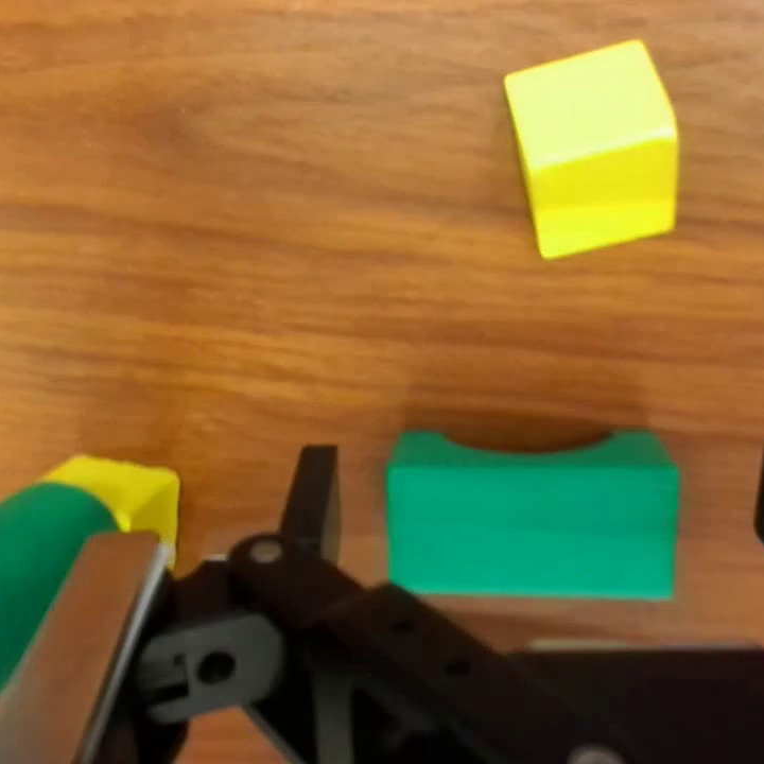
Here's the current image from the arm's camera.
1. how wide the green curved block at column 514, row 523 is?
2.9 centimetres
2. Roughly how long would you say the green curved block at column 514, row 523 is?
5.8 centimetres
